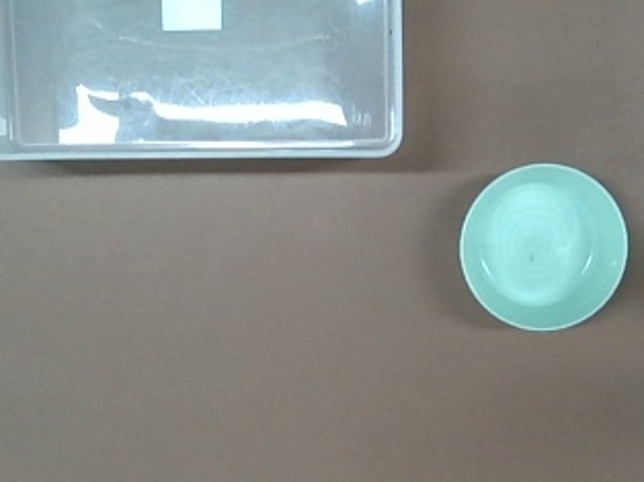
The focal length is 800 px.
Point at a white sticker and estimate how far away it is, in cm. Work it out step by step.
Location: (191, 3)
Edge pixels: (163, 6), (220, 6)
Span in the image = 220 - 163 = 57 px
Actual span: about 4.4 cm
Distance = focal length * actual span / span in the image = 800 * 4.4 / 57 = 61.8 cm
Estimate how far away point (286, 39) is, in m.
0.598
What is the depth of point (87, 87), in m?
0.606
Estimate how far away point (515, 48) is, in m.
0.597
